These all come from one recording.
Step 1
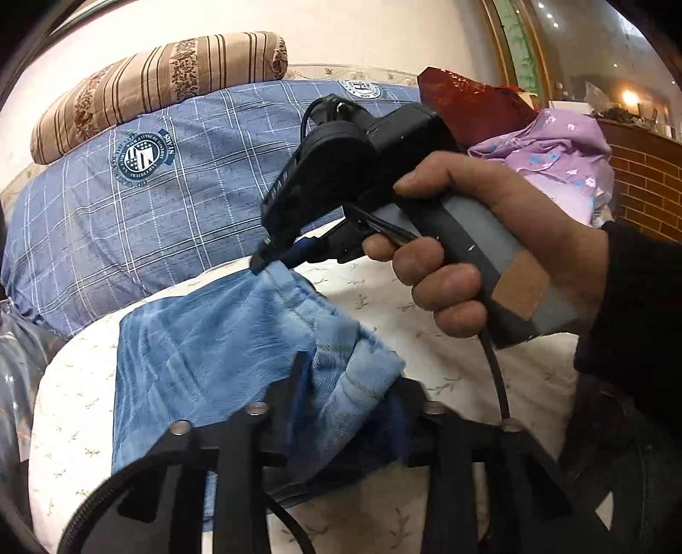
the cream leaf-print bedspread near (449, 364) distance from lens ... 202 mm
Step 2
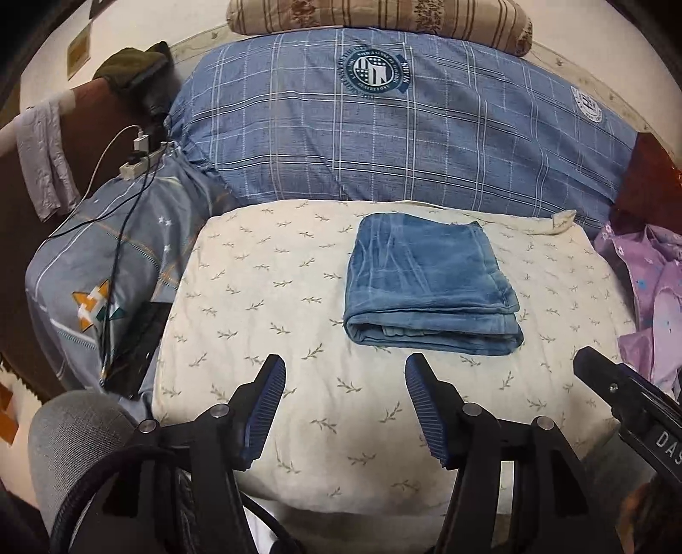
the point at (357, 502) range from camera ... 218 mm
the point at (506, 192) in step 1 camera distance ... 97 mm
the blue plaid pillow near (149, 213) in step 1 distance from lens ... 475 mm
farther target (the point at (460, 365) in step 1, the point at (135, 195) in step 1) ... the point at (135, 195) in step 1
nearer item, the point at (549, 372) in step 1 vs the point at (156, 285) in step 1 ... the point at (549, 372) in step 1
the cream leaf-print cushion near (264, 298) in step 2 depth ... 416 mm
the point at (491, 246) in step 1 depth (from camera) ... 107 mm
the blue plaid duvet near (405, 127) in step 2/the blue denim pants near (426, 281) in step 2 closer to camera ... the blue denim pants
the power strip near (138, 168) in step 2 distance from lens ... 543 mm
